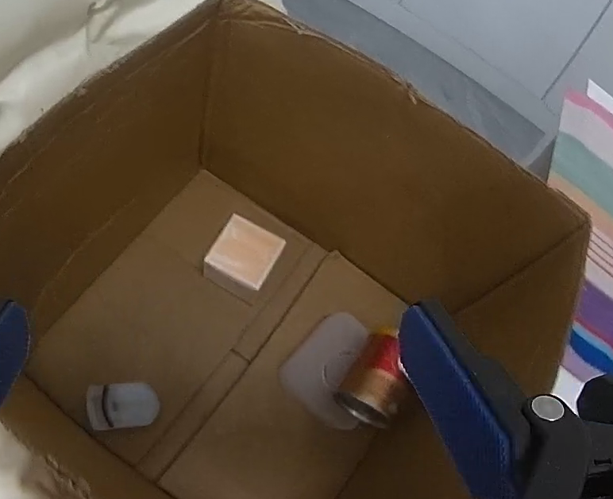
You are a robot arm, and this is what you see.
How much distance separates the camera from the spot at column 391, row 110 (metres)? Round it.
about 0.30 metres
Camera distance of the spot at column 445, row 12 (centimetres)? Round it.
about 113 centimetres
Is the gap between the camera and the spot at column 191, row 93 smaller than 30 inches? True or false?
true
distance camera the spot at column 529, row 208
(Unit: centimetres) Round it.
about 30 centimetres
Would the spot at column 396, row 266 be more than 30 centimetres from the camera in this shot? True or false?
true
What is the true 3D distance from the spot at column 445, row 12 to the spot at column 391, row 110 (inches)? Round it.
about 40 inches
